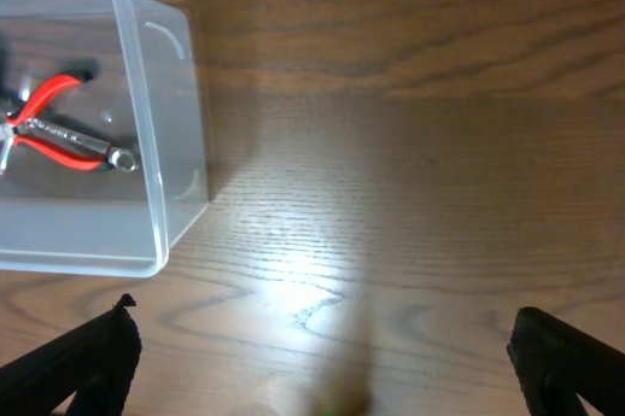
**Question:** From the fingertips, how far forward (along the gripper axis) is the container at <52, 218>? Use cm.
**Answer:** 24.0

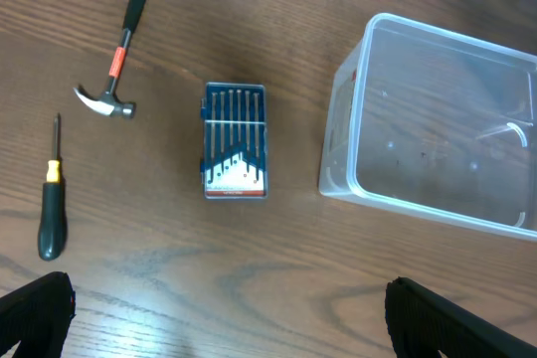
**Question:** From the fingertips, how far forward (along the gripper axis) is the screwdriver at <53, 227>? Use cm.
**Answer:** 19.1

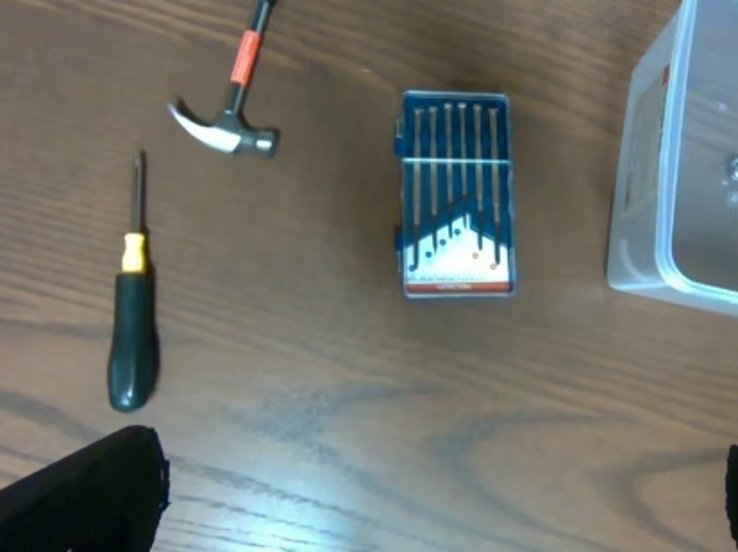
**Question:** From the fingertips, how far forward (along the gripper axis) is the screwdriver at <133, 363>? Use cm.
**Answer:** 18.8

